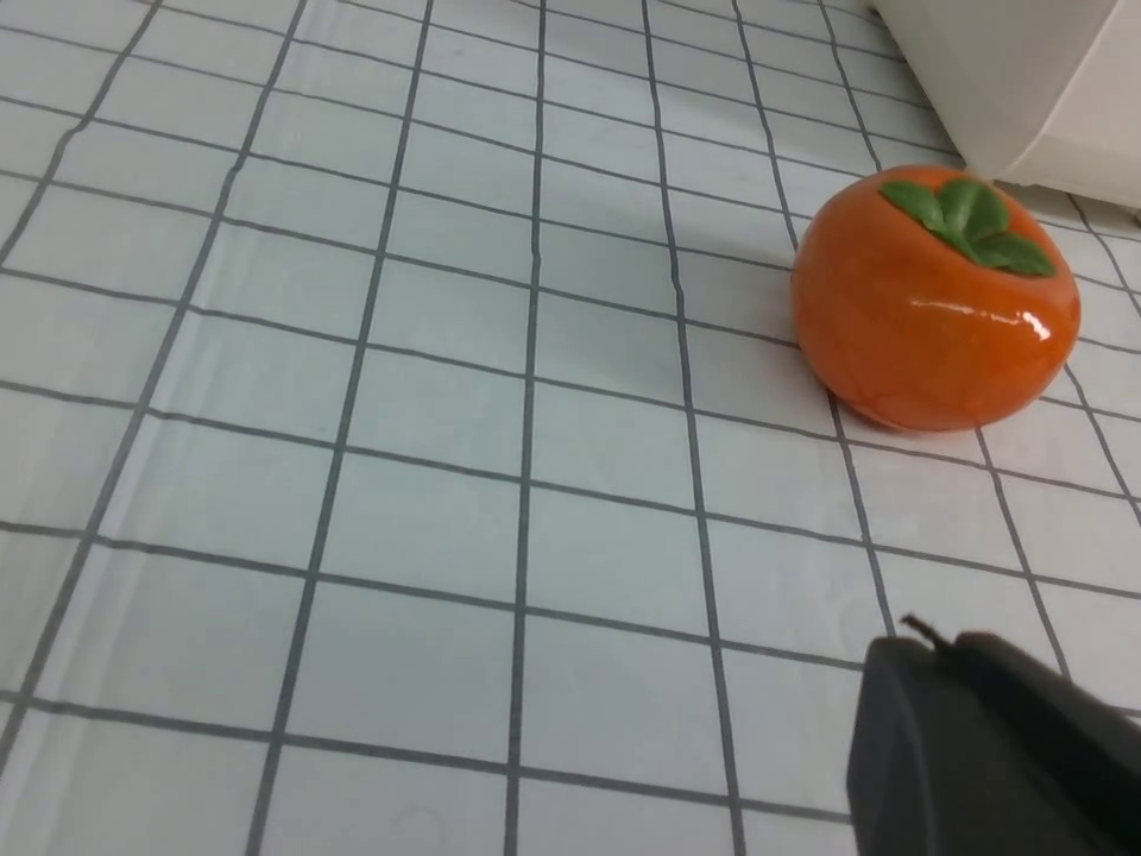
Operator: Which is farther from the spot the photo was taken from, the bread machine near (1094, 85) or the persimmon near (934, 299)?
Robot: The bread machine
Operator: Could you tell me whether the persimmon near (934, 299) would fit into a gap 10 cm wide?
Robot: Yes
